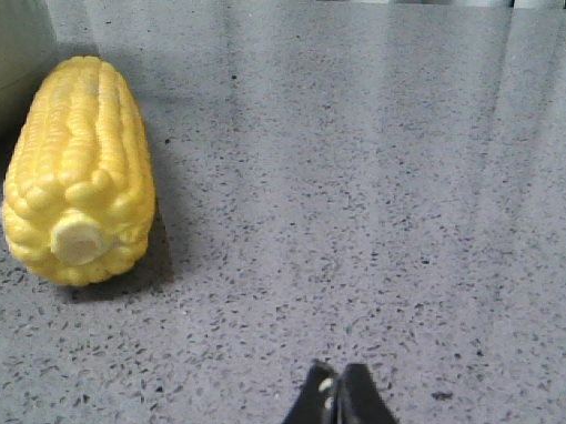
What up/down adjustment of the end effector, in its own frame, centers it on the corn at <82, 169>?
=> up: 3.5 cm
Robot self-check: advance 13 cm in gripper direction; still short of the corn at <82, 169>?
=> no
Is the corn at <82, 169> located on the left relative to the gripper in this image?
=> yes
